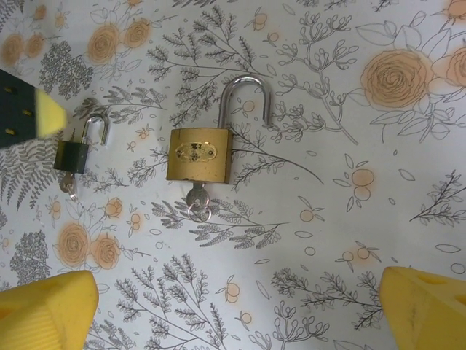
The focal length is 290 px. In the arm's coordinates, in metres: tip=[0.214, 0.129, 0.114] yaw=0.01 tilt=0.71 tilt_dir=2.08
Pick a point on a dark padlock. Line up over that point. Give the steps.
Dark padlock: pixel (73, 156)
Going straight down, the gripper lands at: (296, 253)
Offset right in the picture ≈ -0.195 m
Offset up in the picture ≈ 0.083 m
Picture right, in the arm's axes = (cos(yaw), sin(yaw)) = (cos(0.01), sin(0.01)) = (1.000, 0.010)
Picture up, in the arm's axes = (-sin(yaw), cos(yaw)) = (-0.010, 1.000)
Move = offset right · picture right + offset up · picture up = -0.195 · (1.000, 0.010) + 0.083 · (-0.010, 1.000) = (-0.196, 0.081) m
New position = tip + move = (0.214, 0.129) + (-0.196, 0.081) = (0.018, 0.210) m
Length of the move = √((-0.196)² + 0.081²) = 0.212 m
Already lined up (within 0.02 m)? 0.212 ≥ 0.02, so no
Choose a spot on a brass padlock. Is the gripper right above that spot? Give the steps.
Brass padlock: pixel (200, 154)
Going straight down, the gripper lands at: (296, 253)
Offset right in the picture ≈ -0.060 m
Offset up in the picture ≈ 0.069 m
Picture right, in the arm's axes = (cos(yaw), sin(yaw)) = (cos(0.01), sin(0.01)) = (1.000, 0.010)
Picture up, in the arm's axes = (-sin(yaw), cos(yaw)) = (-0.010, 1.000)
Move = offset right · picture right + offset up · picture up = -0.060 · (1.000, 0.010) + 0.069 · (-0.010, 1.000) = (-0.061, 0.068) m
New position = tip + move = (0.214, 0.129) + (-0.061, 0.068) = (0.153, 0.197) m
Length of the move = √((-0.061)² + 0.068²) = 0.091 m
Lined up (within 0.02 m)? 0.091 ≥ 0.02, so no
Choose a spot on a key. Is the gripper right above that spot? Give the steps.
Key: pixel (68, 184)
Going straight down, the gripper lands at: (296, 253)
Offset right in the picture ≈ -0.207 m
Offset up in the picture ≈ 0.058 m
Picture right, in the arm's axes = (cos(yaw), sin(yaw)) = (cos(0.01), sin(0.01)) = (1.000, 0.010)
Picture up, in the arm's axes = (-sin(yaw), cos(yaw)) = (-0.010, 1.000)
Move = offset right · picture right + offset up · picture up = -0.207 · (1.000, 0.010) + 0.058 · (-0.010, 1.000) = (-0.208, 0.056) m
New position = tip + move = (0.214, 0.129) + (-0.208, 0.056) = (0.006, 0.185) m
Length of the move = √((-0.208)² + 0.056²) = 0.215 m
Lined up (within 0.02 m)? 0.215 ≥ 0.02, so no
